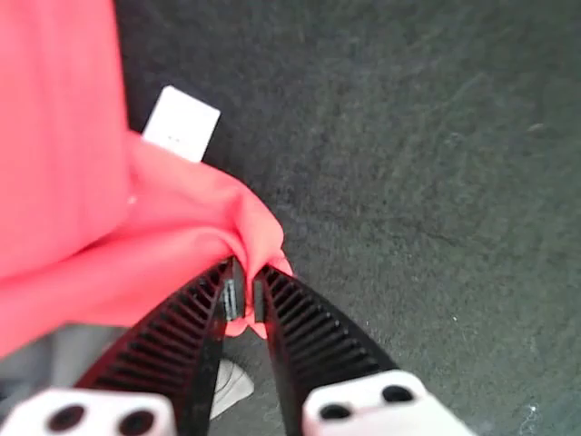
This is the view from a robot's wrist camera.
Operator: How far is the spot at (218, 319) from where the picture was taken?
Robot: 11.3 cm
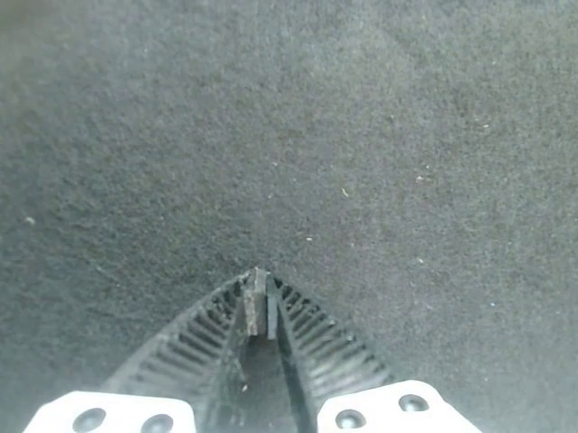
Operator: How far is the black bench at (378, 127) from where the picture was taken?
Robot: 13.1 cm
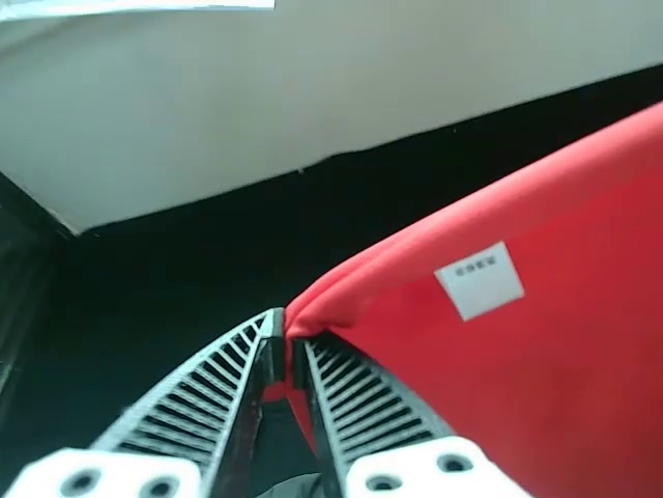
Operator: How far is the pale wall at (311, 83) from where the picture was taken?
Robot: 58.7 cm
